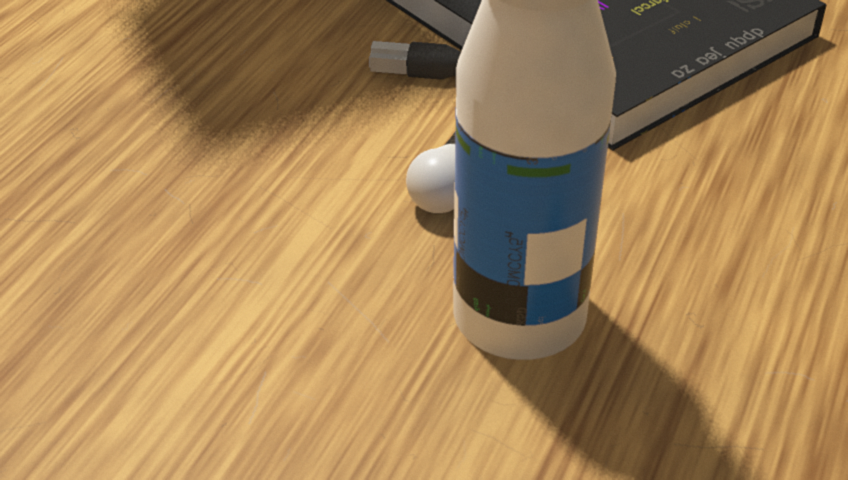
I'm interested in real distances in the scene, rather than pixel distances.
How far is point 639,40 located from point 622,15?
19 millimetres

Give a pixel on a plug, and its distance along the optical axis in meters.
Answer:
(415, 59), 0.468 meters

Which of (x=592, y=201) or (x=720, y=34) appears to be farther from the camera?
(x=720, y=34)

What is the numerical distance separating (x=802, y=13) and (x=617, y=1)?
0.074m

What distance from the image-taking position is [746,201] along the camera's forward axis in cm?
41.9

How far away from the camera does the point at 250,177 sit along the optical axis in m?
0.431

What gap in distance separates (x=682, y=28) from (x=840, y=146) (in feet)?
0.254

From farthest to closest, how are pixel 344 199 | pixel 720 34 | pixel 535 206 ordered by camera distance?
pixel 720 34
pixel 344 199
pixel 535 206

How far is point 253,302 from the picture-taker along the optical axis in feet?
1.259

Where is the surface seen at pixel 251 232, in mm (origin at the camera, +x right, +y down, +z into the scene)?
(-59, -3, 409)

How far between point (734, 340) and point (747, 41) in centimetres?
14.7

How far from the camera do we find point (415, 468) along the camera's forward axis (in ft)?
1.099

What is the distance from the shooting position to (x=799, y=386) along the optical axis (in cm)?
35.6

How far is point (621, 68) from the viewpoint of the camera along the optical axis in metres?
0.452

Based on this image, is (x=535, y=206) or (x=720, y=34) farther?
(x=720, y=34)

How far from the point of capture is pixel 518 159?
0.313 metres

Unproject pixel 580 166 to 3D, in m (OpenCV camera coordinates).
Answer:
(0.042, -0.020, 0.319)

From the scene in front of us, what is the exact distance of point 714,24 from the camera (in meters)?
0.474
